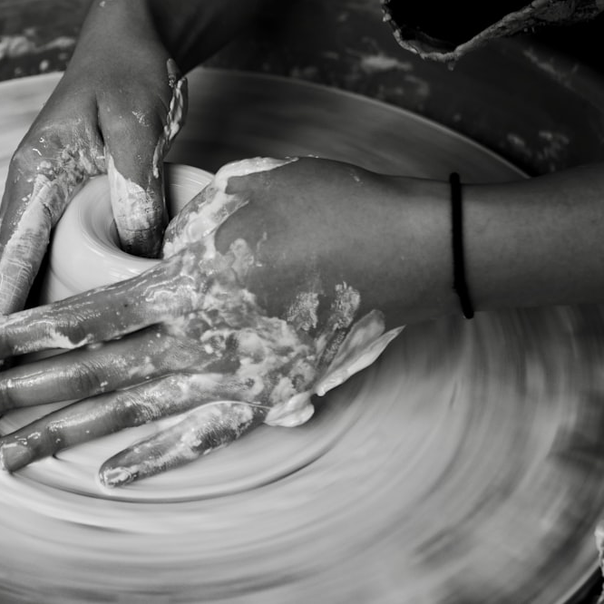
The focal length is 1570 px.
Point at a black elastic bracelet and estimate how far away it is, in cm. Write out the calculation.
Location: (459, 248)
Edges: (453, 172), (464, 317)
Size in pixels = sqrt((464 - 453)**2 + (317 - 172)**2) = 145 px
Physical size ~ 5.3 cm
Distance = focal length * physical size / size in pixels = 1570 * 5.3 / 145 = 57.4 cm
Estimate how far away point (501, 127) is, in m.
0.769
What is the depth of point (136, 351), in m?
0.566
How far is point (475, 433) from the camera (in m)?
0.593
